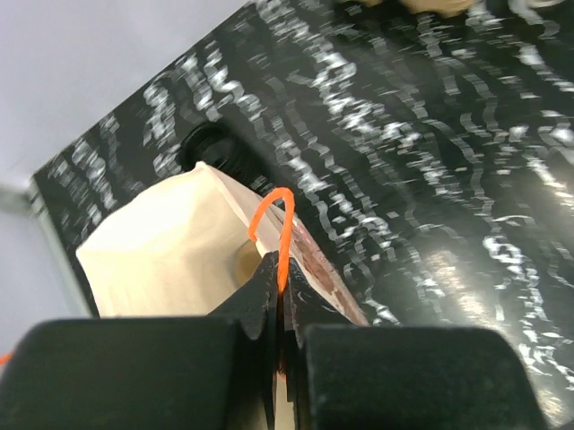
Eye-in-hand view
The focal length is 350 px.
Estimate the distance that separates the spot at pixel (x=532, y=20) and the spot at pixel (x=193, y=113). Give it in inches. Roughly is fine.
19 in
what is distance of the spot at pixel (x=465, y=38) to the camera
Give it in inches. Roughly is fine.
18 in
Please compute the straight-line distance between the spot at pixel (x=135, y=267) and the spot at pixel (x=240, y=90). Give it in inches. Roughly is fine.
14 in
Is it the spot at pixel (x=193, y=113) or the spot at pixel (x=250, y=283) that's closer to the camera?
the spot at pixel (x=250, y=283)
